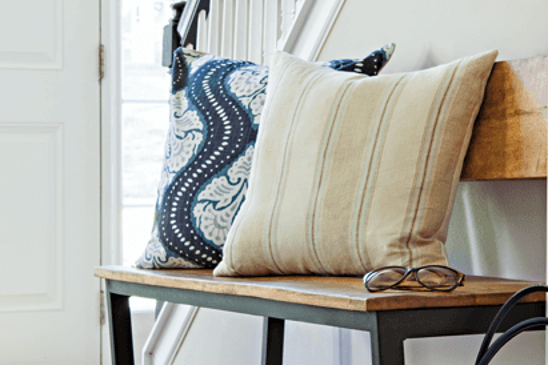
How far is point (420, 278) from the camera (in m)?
1.82
